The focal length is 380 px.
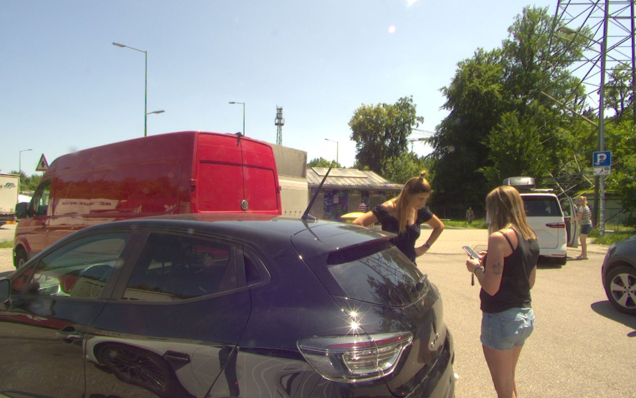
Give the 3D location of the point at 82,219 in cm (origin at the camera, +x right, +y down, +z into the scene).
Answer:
(-398, 32, 632)

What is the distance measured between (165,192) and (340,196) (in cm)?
2493

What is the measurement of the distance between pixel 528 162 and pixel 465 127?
20.7 metres

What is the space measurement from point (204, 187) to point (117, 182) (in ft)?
5.99

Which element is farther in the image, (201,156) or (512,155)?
(512,155)

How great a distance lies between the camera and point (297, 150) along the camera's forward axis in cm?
928

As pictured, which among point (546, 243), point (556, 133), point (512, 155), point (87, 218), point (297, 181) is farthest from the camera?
point (556, 133)

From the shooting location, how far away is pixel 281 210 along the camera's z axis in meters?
6.21

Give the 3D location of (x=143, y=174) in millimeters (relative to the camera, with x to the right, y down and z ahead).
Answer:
(-2523, -334, 5461)

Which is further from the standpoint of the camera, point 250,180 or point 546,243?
point 250,180

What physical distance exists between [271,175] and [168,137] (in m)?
1.62

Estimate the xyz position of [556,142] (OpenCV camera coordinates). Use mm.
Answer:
(29861, -6788, 48875)

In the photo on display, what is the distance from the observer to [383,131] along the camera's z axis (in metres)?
66.3

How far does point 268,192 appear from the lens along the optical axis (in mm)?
5964

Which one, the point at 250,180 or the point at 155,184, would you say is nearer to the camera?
the point at 155,184

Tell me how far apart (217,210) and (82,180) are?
310 cm

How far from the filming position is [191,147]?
16.1ft

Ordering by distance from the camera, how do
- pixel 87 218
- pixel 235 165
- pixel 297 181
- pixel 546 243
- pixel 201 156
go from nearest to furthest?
pixel 546 243
pixel 201 156
pixel 235 165
pixel 87 218
pixel 297 181

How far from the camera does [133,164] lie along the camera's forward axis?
5.63 meters

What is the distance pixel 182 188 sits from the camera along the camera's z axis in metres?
4.91

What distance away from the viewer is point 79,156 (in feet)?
22.1

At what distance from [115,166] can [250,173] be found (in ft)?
7.24

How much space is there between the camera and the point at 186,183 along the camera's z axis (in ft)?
16.0
